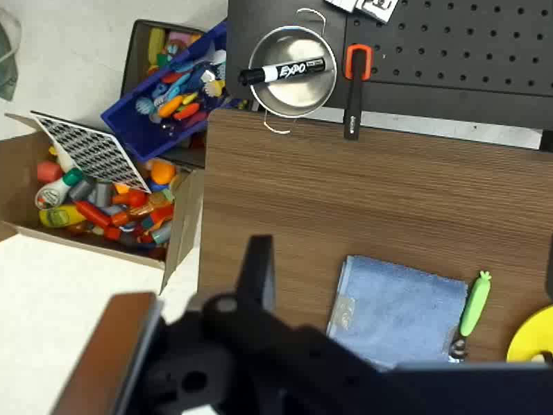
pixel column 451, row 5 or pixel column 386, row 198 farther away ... Pixel column 386, row 198.
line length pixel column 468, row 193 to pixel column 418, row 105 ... 0.137 metres.
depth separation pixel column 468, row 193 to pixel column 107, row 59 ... 0.753 metres.
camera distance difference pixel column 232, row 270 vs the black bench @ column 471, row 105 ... 0.134 metres.
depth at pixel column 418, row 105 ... 0.624 metres.
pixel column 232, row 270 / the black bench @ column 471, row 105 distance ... 0.398 metres.
